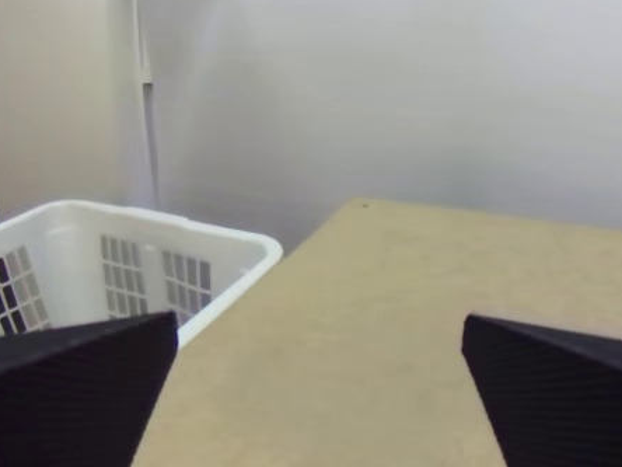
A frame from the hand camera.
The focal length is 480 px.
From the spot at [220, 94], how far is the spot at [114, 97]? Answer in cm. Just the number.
20.9
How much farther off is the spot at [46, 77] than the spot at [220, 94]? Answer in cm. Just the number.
11.3
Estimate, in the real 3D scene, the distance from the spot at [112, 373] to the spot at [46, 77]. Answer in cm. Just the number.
94.2
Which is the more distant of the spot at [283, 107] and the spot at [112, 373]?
spot at [283, 107]
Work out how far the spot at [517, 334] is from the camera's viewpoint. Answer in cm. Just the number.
8.3
